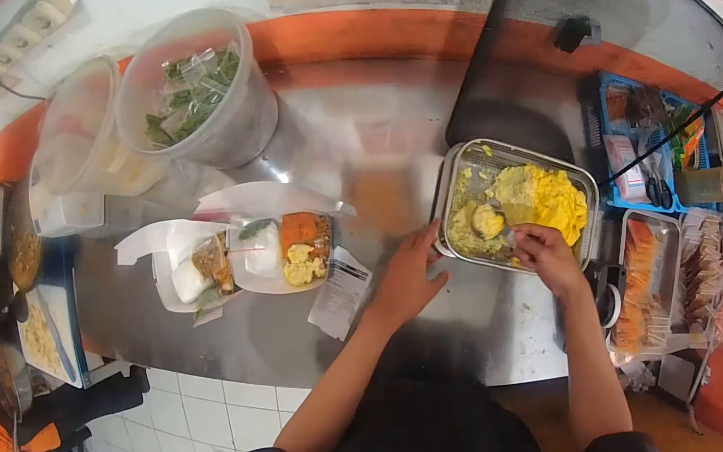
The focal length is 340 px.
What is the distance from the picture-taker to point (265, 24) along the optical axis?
19.64 inches

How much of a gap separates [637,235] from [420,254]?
0.47 meters

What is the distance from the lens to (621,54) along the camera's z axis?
19.01 inches

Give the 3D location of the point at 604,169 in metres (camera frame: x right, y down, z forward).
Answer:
(0.525, -0.134, 0.587)

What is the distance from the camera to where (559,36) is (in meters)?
0.43

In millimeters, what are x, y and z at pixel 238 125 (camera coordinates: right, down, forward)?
(-190, -153, 471)

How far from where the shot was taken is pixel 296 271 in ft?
1.86

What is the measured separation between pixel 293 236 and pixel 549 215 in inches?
17.80

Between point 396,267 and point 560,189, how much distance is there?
32.8 centimetres

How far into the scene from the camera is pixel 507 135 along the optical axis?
24.62 inches

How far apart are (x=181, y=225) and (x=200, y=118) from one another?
0.23 metres

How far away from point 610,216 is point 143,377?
2089 millimetres

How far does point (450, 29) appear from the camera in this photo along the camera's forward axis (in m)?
0.52

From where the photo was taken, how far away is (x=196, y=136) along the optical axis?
1.307 ft

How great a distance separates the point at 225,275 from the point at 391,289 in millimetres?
332

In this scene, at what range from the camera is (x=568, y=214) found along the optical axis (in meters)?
0.52

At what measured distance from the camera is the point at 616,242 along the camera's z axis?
0.56 metres

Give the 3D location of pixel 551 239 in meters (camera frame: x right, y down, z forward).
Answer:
(0.280, 0.017, 0.439)
